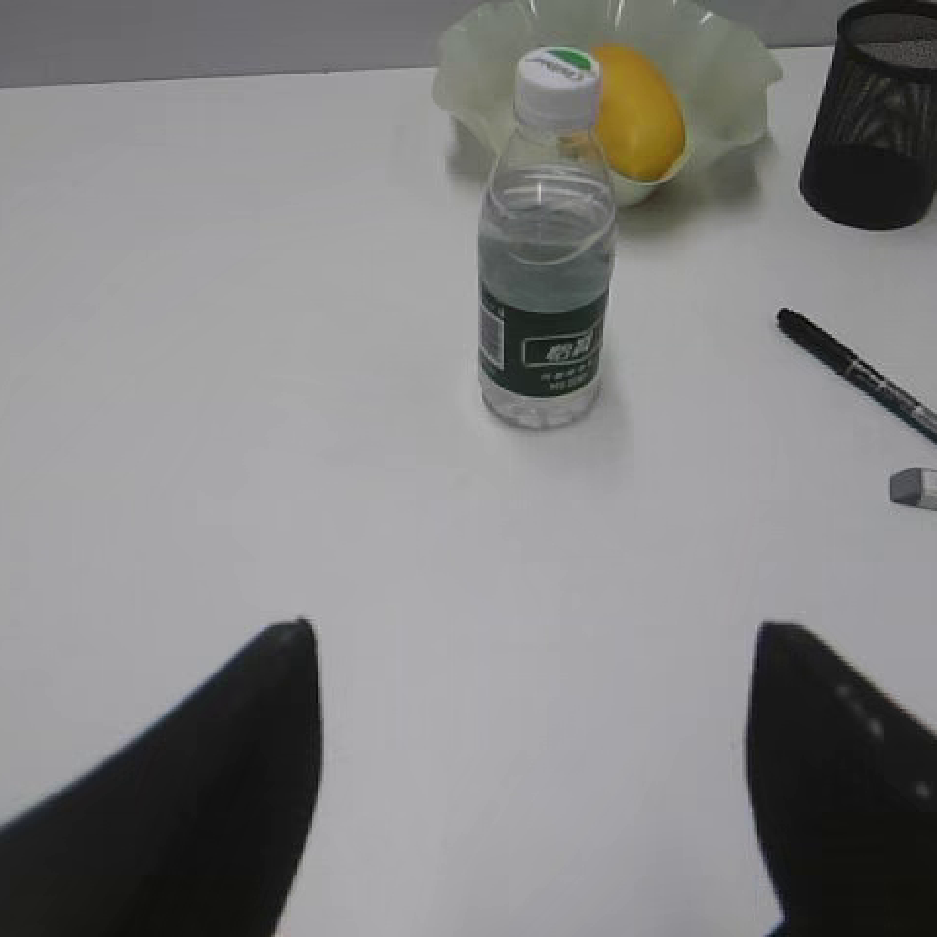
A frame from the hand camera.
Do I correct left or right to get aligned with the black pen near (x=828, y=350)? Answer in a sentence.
For alignment with the black pen near (x=828, y=350), the direction of travel is right.

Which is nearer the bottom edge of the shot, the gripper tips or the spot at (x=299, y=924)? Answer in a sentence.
The spot at (x=299, y=924) is nearer the bottom of the shot than the gripper tips.

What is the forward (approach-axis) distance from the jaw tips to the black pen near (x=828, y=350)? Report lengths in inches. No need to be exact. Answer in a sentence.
Along where the gripper points, the separation between its tips and the black pen near (x=828, y=350) is 15 inches.

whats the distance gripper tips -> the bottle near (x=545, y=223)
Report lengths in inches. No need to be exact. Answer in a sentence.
The distance from the fingertips to the bottle near (x=545, y=223) is 11 inches.

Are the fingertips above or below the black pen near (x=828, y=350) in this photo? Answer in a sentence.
The fingertips appear below the black pen near (x=828, y=350) in the photo.

